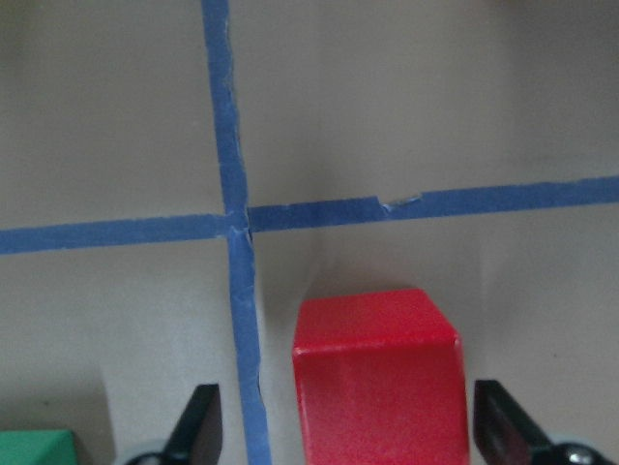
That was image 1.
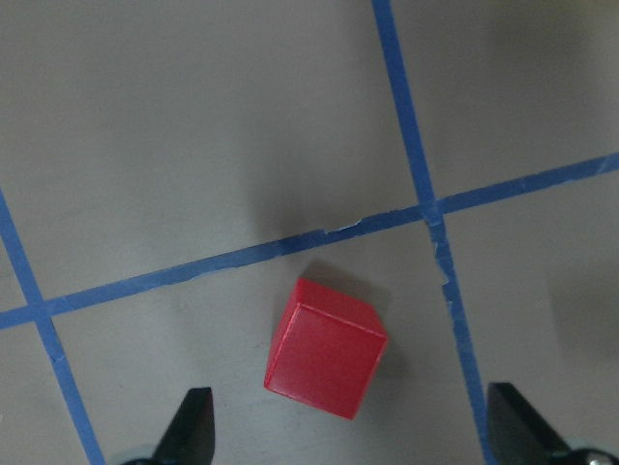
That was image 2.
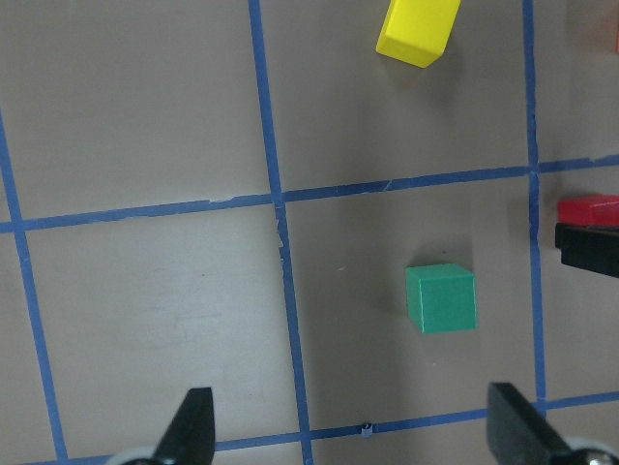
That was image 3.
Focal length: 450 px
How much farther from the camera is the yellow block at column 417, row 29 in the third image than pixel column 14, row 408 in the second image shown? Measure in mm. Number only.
81
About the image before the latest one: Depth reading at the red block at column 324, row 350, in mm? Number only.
217
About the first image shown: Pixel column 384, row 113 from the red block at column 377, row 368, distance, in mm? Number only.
91
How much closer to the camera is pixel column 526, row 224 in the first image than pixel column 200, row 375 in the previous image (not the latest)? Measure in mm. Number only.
101
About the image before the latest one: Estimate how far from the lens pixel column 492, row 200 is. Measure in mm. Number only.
258
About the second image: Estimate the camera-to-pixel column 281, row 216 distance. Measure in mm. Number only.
257
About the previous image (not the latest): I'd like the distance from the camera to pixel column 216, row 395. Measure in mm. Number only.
274
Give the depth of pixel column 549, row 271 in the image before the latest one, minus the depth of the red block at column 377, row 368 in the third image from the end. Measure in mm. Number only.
135
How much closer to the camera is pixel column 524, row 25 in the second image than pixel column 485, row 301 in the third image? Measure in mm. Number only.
193
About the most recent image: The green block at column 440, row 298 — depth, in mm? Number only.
381
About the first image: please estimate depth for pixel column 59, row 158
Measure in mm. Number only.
173
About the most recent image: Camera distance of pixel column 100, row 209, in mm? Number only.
410
